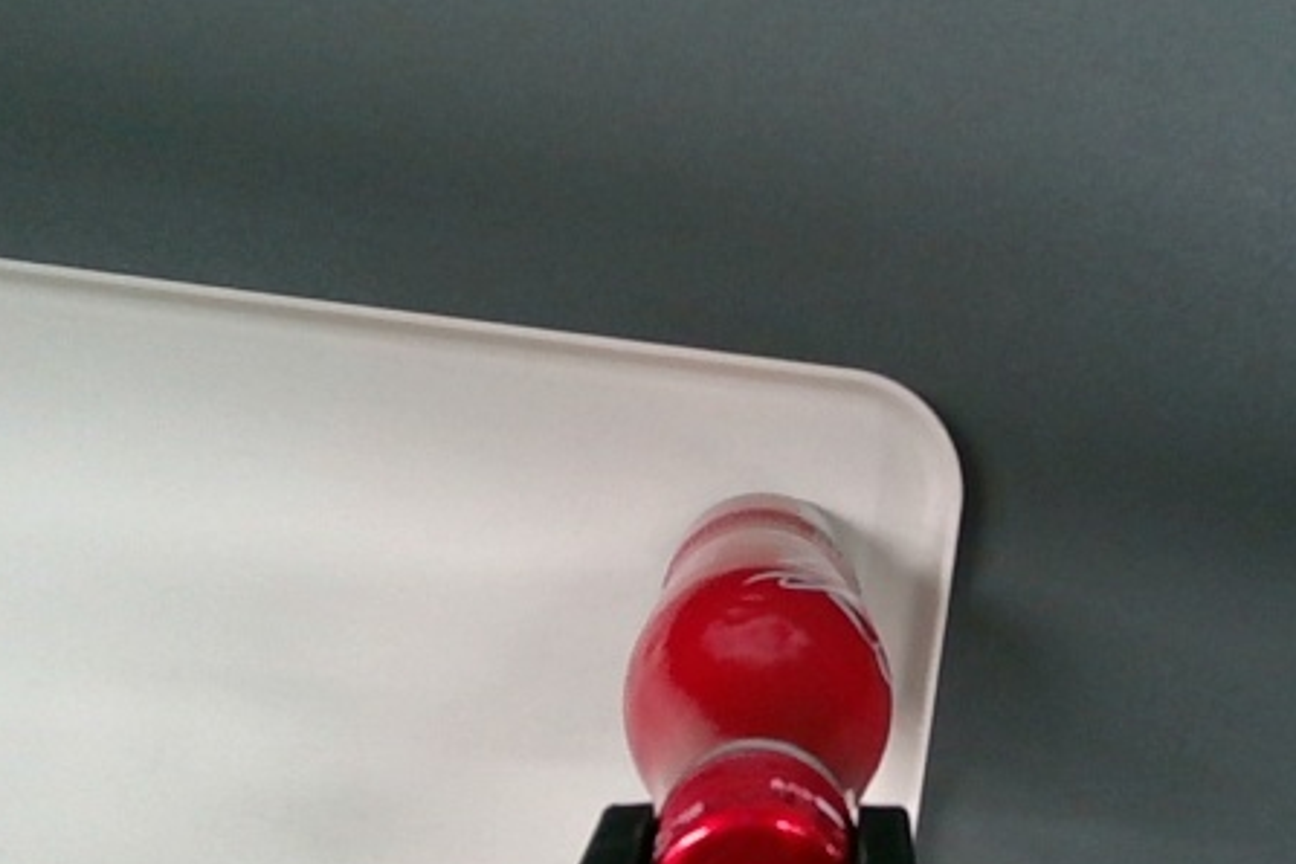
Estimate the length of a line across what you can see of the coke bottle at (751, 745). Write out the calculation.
Real size ~ 4.4 cm
Opposite edges: (636, 761), (889, 727)
Size in pixels = sqrt((889 - 636)**2 + (761 - 727)**2) = 255 px
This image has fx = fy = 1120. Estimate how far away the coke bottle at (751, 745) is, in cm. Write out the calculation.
Distance = focal length * real size / size in pixels = 1120 * 4.4 / 255 = 19.3 cm
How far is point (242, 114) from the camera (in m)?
0.337
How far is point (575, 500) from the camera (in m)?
0.330
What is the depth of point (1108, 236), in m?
0.323
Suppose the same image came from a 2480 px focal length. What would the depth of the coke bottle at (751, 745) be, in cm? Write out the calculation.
Distance = focal length * real size / size in pixels = 2480 * 4.4 / 255 = 42.8 cm
